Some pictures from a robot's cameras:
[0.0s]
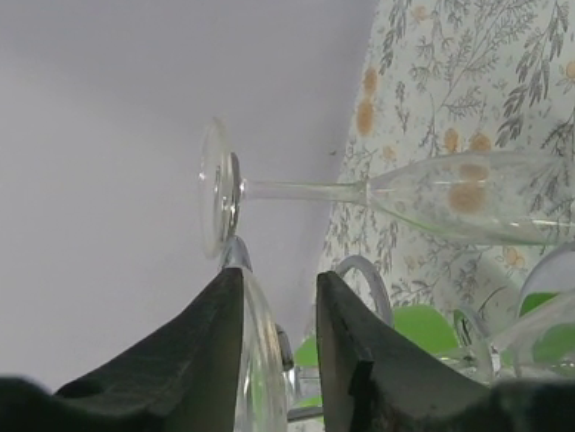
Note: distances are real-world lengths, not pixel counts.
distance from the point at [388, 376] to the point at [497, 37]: 42.1 cm
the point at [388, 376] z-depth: 8.1 cm
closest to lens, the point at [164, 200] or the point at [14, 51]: the point at [14, 51]
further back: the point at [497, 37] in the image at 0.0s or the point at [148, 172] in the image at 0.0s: the point at [148, 172] in the image at 0.0s
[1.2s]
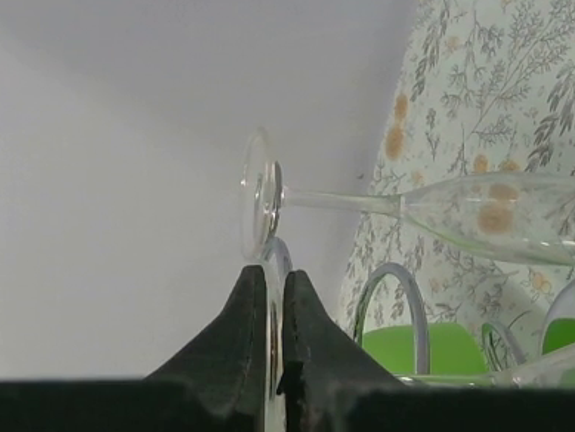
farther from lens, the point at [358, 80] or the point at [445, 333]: the point at [358, 80]
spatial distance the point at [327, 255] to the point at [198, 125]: 25.6 cm
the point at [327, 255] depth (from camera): 78.4 cm
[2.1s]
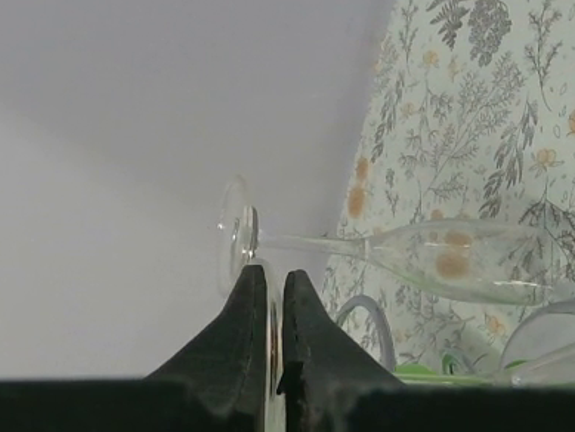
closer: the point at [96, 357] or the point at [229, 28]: the point at [229, 28]
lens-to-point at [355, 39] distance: 68.3 cm
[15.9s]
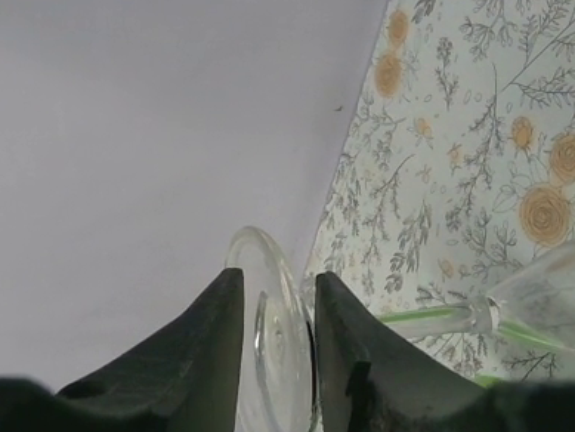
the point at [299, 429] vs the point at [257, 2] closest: the point at [299, 429]
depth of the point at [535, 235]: 37.8 cm
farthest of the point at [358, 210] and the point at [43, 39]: the point at [358, 210]
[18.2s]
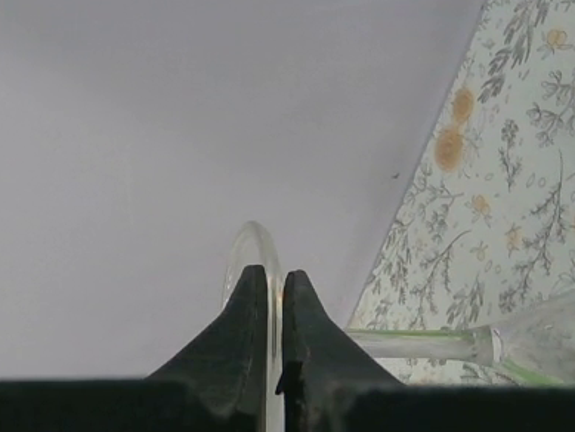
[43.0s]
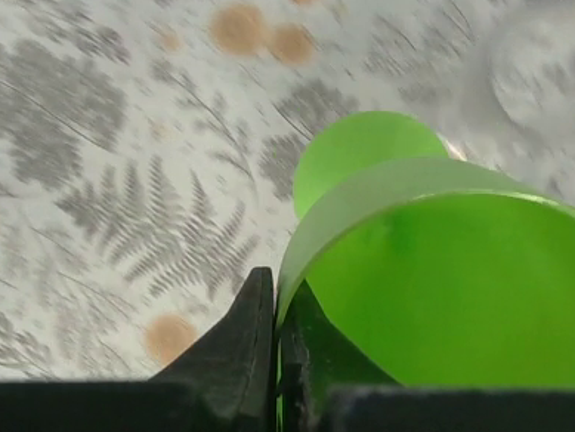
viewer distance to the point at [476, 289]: 17.2 cm
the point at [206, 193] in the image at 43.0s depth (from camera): 43.3 cm
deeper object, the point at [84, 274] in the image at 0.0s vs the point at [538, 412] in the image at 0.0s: the point at [84, 274] in the image at 0.0s
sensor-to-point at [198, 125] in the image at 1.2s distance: 64.8 cm
